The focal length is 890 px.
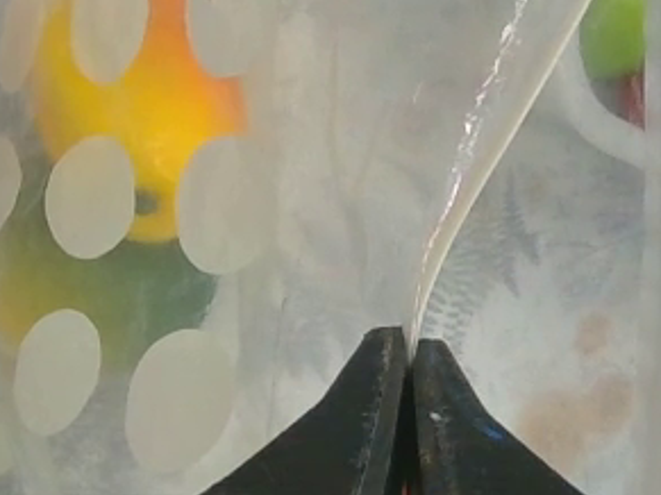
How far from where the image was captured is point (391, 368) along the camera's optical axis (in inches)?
4.80

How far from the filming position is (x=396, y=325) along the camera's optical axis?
0.461 ft

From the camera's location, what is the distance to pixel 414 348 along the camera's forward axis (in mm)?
134

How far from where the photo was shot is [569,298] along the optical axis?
430mm

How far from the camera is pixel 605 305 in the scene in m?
0.441

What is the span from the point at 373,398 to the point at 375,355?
0.018 metres

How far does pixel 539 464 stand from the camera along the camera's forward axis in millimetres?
88

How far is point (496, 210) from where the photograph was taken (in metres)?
0.409

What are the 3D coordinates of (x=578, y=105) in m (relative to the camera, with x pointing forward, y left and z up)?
(0.296, -0.084, 0.048)

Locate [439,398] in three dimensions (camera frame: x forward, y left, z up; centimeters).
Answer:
(10.9, -1.3, -1.9)

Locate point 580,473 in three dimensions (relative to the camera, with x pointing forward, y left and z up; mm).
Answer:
(436, -125, -113)

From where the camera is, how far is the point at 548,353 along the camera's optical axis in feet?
1.396

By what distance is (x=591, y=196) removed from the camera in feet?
1.428
